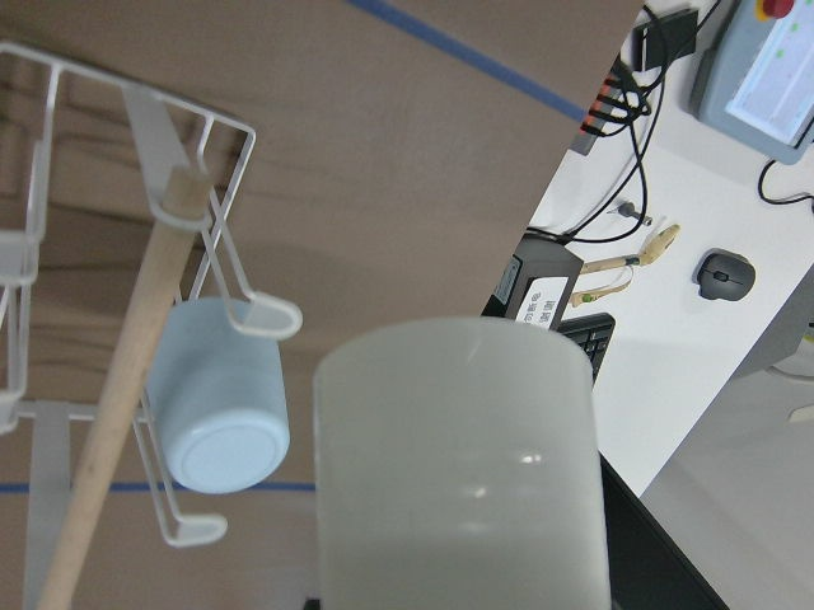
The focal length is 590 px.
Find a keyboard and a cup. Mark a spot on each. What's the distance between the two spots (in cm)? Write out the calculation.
Keyboard: pixel (589, 331), depth: about 75.2 cm
Cup: pixel (216, 394), depth: about 26.8 cm
Difference across the image: about 31.9 cm
Depth difference = 75.2 - 26.8 = 48.4 cm
Straight-line distance = sqrt(difference across the image^2 + depth difference^2) = sqrt(31.9^2 + 48.4^2) = 58.0 cm
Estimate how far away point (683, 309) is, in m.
0.849
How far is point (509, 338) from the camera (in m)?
0.126
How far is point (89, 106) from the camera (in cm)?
31.6
